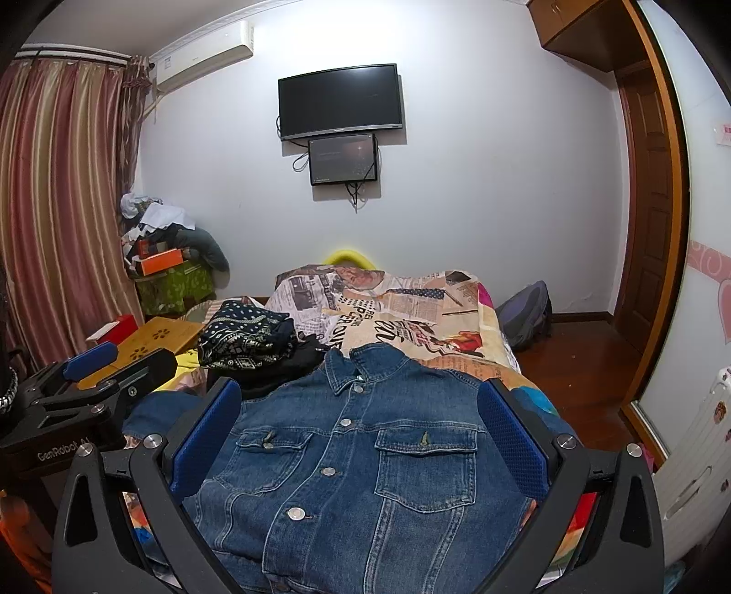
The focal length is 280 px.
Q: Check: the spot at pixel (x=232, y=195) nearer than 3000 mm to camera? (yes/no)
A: yes
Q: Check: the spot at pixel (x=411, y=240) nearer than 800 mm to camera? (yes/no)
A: no
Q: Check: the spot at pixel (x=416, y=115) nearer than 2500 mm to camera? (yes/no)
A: yes
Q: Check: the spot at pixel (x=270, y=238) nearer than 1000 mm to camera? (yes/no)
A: no
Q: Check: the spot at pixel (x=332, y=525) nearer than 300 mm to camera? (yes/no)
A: yes
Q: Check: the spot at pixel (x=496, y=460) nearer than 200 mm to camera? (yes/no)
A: no
